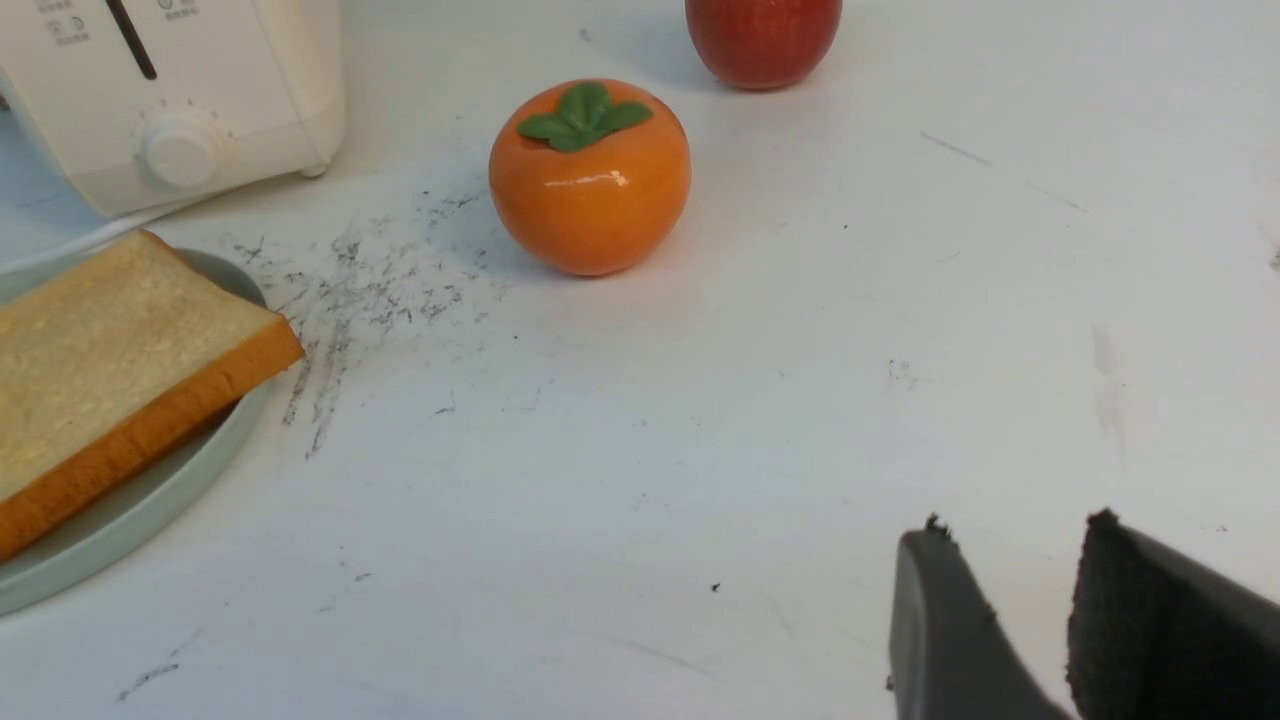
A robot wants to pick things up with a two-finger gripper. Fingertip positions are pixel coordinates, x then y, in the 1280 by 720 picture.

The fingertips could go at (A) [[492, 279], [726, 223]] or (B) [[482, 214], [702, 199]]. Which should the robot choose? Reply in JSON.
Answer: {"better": "B", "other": "slips"}

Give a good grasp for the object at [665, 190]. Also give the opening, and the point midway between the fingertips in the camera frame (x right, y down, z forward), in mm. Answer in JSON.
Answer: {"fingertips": [[484, 209], [703, 167]], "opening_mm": 90, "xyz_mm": [-26, -76, 367]}

